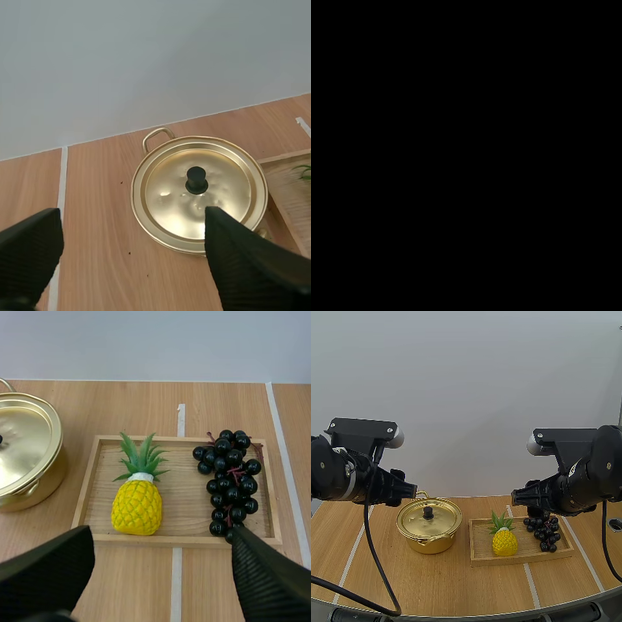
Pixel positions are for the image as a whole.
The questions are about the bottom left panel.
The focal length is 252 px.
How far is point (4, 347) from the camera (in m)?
0.42
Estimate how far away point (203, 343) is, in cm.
40.9
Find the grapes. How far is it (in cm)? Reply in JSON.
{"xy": [233, 458], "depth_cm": 31.1}
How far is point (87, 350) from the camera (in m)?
0.42
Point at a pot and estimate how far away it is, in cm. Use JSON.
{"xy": [8, 459], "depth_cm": 29.9}
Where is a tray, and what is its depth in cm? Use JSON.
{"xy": [183, 498], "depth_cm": 34.8}
